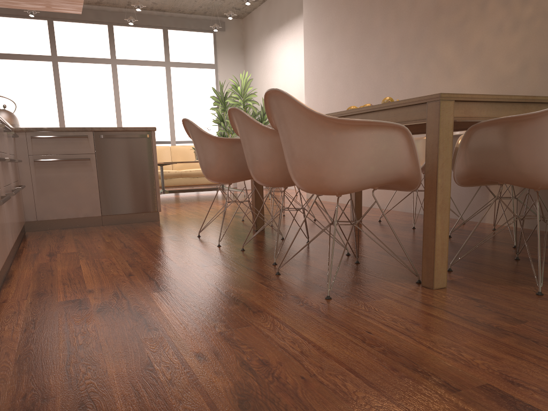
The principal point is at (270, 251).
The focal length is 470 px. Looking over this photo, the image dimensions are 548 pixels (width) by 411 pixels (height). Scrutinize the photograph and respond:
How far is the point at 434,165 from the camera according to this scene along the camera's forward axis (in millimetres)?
1943

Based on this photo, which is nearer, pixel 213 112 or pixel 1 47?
pixel 1 47

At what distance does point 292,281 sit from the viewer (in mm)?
2251

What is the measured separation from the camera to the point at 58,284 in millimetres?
2333

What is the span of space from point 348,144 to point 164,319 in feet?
3.24

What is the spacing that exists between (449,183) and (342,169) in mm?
461

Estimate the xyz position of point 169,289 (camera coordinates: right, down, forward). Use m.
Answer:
(-0.47, 0.18, 2.17)

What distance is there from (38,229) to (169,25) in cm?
647

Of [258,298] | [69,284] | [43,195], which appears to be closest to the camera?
[258,298]

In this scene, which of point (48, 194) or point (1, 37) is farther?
point (1, 37)

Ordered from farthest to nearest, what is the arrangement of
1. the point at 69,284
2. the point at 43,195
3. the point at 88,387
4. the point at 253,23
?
the point at 253,23, the point at 43,195, the point at 69,284, the point at 88,387

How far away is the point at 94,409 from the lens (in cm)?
114

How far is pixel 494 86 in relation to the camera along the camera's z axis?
143 inches

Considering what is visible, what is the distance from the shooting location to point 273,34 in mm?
8563

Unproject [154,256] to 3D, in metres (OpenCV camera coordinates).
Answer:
(-0.72, 0.03, 2.95)

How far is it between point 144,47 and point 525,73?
7.58m

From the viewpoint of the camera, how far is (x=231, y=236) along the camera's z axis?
3.58 meters

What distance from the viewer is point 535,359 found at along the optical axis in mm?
1332

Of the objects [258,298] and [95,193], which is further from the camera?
[95,193]

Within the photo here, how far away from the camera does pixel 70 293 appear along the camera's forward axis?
7.09 feet

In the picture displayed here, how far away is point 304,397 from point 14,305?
1453 mm

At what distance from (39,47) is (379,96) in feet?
21.6

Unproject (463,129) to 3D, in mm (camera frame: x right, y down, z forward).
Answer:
(1217, -772, 2984)
